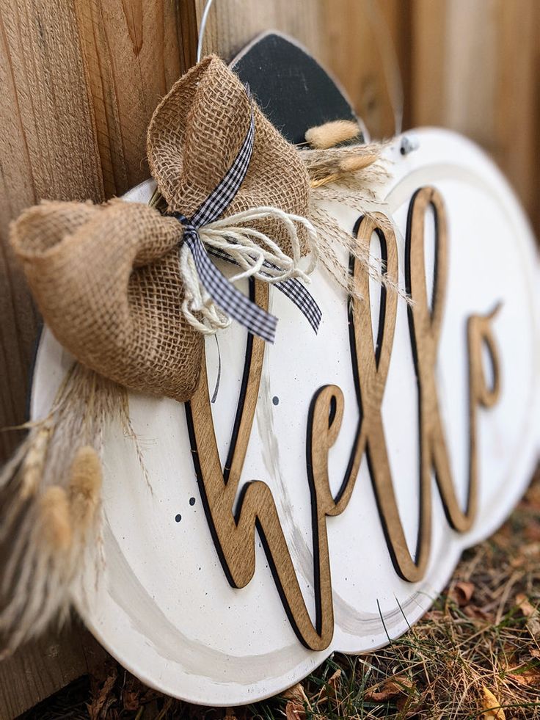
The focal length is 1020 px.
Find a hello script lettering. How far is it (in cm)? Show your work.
Location: (366, 433)
Edges: (241, 587), (443, 205)
Apparent span = √((443 − 241)² + (587 − 205)²) = 432 px
Actual span ≈ 27.6 cm
Distance from the camera = focal length × actual span / apparent span = 1020 × 27.6 / 432 = 65.2 cm
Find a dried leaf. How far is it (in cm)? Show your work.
Location: (389, 688)
Edges: (365, 697), (410, 681)
Apparent span = √((410 − 365)² + (697 − 681)²) = 48 px
Actual span ≈ 2.9 cm
Distance from the camera = focal length × actual span / apparent span = 1020 × 2.9 / 48 = 61.6 cm
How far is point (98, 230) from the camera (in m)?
0.491
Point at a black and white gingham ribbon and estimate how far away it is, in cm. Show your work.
Location: (216, 277)
Edges: (247, 88), (269, 341)
Apparent span = √((269 − 247)² + (341 − 88)²) = 254 px
Actual span ≈ 13.6 cm
Distance from the camera = focal length × actual span / apparent span = 1020 × 13.6 / 254 = 54.6 cm
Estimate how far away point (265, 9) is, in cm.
69.1
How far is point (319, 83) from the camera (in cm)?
66.5
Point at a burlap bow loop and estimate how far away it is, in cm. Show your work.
Location: (140, 244)
Edges: (73, 353), (266, 121)
Apparent span = √((266 − 73)² + (353 − 121)²) = 302 px
Actual span ≈ 15.9 cm
Distance from the camera = focal length × actual span / apparent span = 1020 × 15.9 / 302 = 53.7 cm
